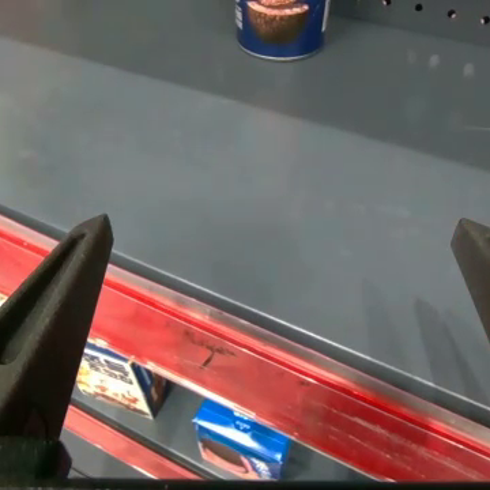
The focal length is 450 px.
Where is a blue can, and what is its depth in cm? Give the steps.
Location: (281, 25)
Edges: (237, 29), (324, 29)
Size in pixels = 324 - 237 = 87 px
Actual size ≈ 5.6 cm
Distance from the camera = focal length * actual size / size in pixels = 450 * 5.6 / 87 = 29.0 cm
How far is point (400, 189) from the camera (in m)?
0.218
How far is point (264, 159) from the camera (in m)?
0.232
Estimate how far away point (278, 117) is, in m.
0.253
